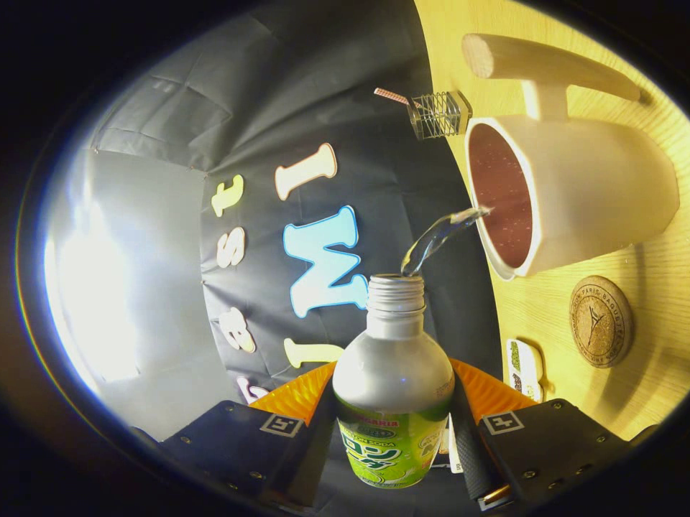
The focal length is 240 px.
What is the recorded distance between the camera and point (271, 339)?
0.841 m

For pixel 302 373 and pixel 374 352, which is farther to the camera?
pixel 302 373

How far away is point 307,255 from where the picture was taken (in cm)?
75.8

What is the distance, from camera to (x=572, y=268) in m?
0.134

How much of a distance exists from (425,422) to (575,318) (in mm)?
174

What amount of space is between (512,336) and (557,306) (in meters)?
0.170

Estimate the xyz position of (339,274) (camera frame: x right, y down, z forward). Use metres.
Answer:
(-0.017, 0.054, 0.696)

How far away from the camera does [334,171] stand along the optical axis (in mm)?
751

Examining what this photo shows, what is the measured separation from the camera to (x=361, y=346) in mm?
104

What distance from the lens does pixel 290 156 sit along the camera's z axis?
865 millimetres

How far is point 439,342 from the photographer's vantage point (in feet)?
1.832

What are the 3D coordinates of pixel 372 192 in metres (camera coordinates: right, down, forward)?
(0.076, -0.228, 0.676)

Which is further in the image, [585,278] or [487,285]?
[487,285]

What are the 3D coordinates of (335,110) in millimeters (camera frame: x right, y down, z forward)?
(-78, -677, 775)

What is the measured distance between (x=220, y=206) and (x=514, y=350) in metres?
1.307

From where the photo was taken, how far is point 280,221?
843 mm

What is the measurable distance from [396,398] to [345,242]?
627mm

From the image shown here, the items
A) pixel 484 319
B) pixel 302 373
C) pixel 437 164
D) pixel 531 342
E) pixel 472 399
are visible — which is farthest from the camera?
pixel 302 373

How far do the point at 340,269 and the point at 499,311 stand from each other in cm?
45.3

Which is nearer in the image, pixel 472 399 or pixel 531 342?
pixel 472 399

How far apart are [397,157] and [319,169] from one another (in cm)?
28.0

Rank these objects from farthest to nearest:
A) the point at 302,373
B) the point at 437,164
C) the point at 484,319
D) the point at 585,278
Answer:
the point at 302,373
the point at 437,164
the point at 484,319
the point at 585,278

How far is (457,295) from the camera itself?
1.793 feet
